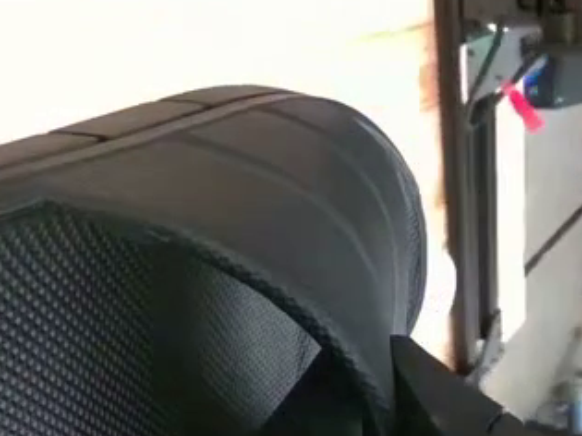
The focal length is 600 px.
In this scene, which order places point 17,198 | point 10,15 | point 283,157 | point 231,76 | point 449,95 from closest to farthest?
1. point 17,198
2. point 283,157
3. point 10,15
4. point 231,76
5. point 449,95

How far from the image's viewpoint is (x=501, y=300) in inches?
25.89

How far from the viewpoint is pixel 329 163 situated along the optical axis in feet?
0.361

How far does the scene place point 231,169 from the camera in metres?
0.093

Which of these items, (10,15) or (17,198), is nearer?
(17,198)

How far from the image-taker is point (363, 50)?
435 millimetres

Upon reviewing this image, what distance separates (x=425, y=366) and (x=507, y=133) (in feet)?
1.908

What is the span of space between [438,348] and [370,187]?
502mm

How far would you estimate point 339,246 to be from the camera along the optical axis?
9.1 centimetres

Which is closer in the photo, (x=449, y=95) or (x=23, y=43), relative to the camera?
(x=23, y=43)

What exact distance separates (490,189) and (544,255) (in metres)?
2.864

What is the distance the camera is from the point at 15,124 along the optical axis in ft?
0.772

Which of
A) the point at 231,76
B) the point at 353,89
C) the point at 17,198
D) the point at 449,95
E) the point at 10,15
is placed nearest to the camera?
the point at 17,198

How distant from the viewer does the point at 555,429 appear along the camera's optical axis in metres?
3.344

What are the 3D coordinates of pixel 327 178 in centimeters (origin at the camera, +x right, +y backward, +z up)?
(0.7, -10.5, 0.7)

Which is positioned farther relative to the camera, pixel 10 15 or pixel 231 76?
pixel 231 76

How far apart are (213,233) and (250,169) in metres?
0.022

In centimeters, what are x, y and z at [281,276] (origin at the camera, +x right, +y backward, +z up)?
(-0.1, -7.5, -0.7)

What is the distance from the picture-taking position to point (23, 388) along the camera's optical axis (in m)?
0.099

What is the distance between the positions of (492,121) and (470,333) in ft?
0.698

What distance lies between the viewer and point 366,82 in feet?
1.458

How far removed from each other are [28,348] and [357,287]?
0.176 feet

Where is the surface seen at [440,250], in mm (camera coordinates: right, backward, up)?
(138, -549, -30)
